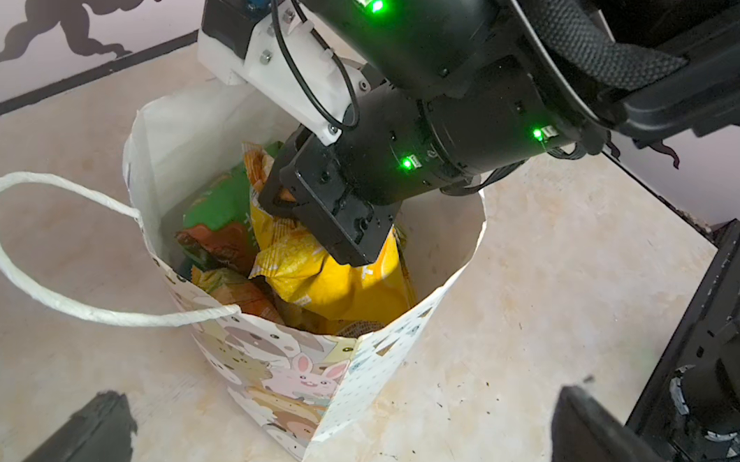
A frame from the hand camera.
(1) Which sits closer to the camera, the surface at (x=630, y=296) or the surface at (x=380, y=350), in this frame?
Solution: The surface at (x=380, y=350)
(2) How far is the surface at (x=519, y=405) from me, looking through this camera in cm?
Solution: 53.3 cm
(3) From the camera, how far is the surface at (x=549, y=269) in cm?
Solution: 62.6 cm
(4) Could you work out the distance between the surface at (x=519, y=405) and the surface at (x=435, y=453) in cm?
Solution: 10.7 cm
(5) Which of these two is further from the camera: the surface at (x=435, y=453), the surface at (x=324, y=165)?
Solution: The surface at (x=435, y=453)
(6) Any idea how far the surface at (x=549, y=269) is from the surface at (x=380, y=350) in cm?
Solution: 40.6 cm
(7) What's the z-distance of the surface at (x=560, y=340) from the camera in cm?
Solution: 58.2 cm
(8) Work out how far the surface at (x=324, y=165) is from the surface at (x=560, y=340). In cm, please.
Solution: 44.0 cm
